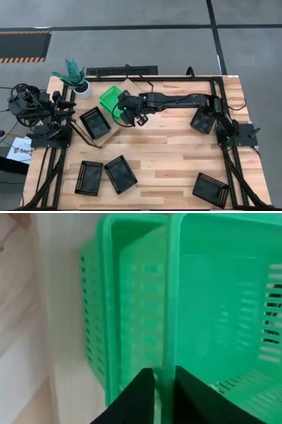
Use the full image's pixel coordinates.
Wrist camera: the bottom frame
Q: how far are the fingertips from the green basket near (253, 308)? It measures 0.150 metres.
